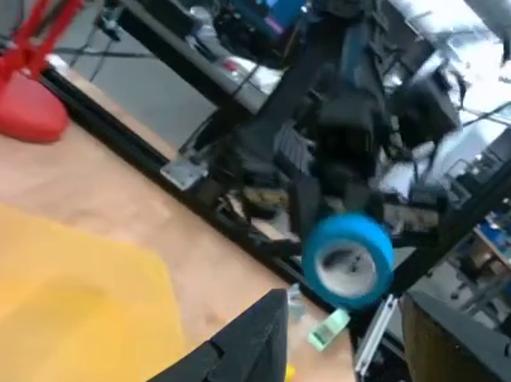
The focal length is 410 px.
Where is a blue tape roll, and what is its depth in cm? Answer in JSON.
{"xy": [345, 231], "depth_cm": 27.5}
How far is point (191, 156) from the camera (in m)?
0.771
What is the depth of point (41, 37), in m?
0.504
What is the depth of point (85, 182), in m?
0.540
